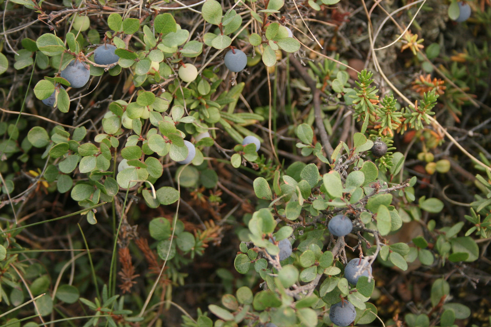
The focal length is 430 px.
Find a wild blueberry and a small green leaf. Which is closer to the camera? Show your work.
Wild blueberry: pixel (76, 73), depth ≈ 14.9 cm
Small green leaf: pixel (383, 220), depth ≈ 12.1 cm
Comparison: 12.1 < 14.9
Answer: small green leaf
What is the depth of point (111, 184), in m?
0.160
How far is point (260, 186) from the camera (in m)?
0.146
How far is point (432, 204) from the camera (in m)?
0.191
